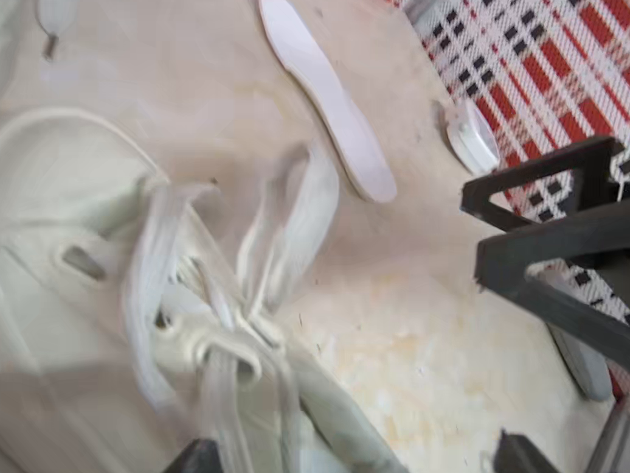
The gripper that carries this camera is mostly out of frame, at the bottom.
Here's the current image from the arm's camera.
> With respect to the gripper, is the shoe at x=158, y=320 located on the left or on the right?
left
> gripper pushed 0.8 in where it points... still short of the shoe at x=158, y=320?
yes
